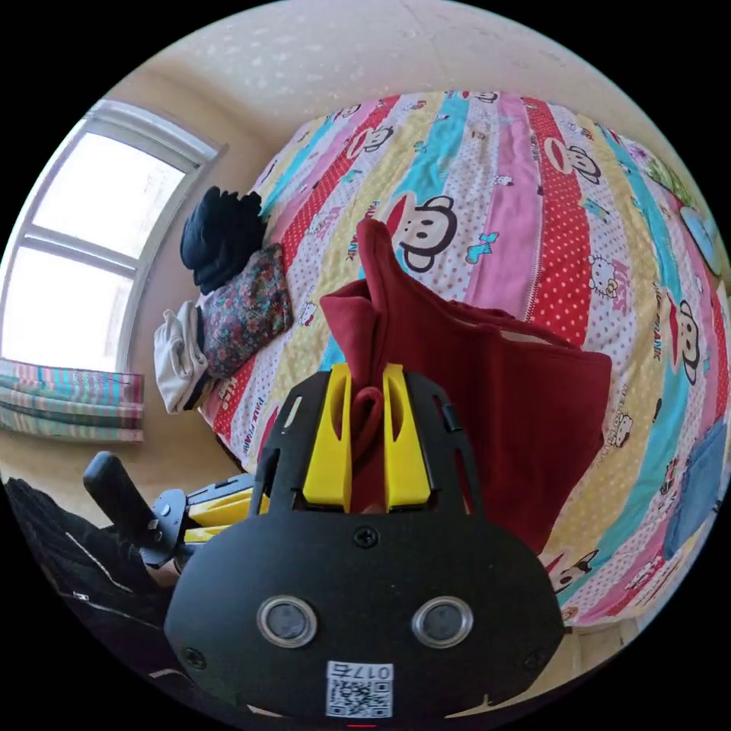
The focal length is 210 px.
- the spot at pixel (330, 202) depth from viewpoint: 19.6 inches
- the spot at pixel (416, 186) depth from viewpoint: 15.1 inches
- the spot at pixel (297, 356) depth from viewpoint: 18.3 inches
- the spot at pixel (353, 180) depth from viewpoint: 18.7 inches
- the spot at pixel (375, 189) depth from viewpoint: 16.9 inches
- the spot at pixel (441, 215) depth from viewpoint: 13.9 inches
